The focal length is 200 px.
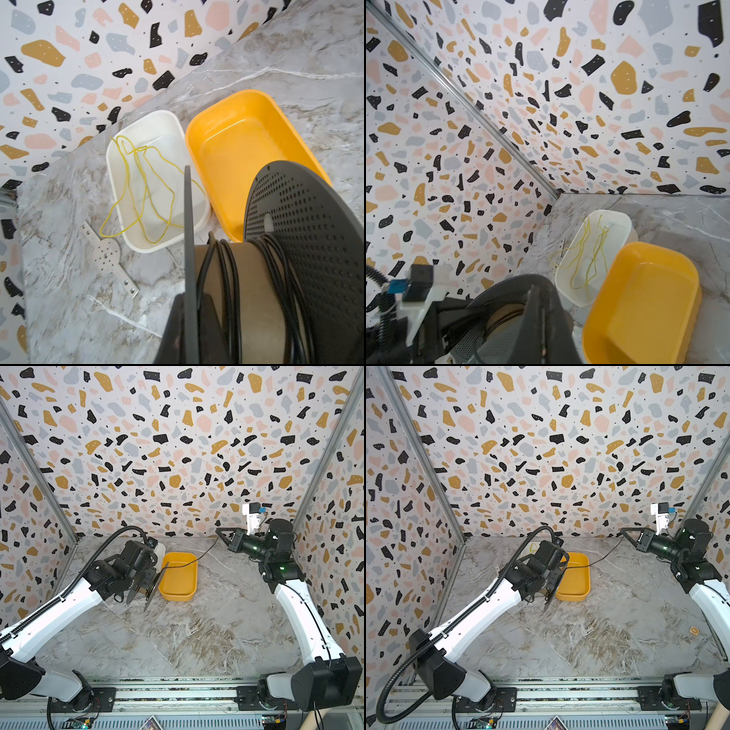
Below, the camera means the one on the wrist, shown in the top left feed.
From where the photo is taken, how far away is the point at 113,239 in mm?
429

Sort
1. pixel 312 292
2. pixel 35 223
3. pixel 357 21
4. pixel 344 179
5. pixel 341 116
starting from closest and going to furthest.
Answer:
1. pixel 312 292
2. pixel 344 179
3. pixel 341 116
4. pixel 357 21
5. pixel 35 223

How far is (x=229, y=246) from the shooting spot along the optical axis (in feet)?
0.444

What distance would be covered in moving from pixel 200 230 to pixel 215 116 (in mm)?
205

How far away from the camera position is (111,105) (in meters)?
0.530

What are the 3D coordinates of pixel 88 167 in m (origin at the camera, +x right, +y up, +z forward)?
(-0.229, 0.032, 0.526)

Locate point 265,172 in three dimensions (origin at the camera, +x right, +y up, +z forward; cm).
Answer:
(6.3, 0.6, 15.2)

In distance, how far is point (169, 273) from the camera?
0.370 m

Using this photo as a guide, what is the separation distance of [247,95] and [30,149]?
52.4cm

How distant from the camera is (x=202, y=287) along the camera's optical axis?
0.105 m

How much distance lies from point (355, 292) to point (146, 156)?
16.99 inches

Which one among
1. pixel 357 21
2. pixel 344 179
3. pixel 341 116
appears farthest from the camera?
pixel 357 21

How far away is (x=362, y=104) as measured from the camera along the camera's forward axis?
348 mm

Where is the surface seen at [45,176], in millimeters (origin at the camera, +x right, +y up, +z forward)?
(-357, 12, 568)

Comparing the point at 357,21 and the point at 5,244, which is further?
the point at 5,244

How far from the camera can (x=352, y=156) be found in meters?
0.326

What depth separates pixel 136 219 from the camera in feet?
1.329

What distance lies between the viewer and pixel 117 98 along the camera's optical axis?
0.520m

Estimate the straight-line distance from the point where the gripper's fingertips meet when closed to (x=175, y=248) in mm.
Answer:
298

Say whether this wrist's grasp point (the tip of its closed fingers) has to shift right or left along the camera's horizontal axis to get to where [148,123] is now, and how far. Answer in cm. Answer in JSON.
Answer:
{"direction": "left", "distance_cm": 7.5}

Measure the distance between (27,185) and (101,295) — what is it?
0.373 m

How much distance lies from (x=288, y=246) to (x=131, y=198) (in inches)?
13.57

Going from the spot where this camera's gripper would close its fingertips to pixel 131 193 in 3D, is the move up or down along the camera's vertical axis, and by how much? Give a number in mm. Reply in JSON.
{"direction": "up", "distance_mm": 32}

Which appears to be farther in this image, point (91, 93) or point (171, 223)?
point (91, 93)

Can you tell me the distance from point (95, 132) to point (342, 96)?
566 mm

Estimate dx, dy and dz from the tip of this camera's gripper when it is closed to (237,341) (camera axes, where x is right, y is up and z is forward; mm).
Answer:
(22, -19, 5)

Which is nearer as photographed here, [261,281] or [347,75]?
[261,281]
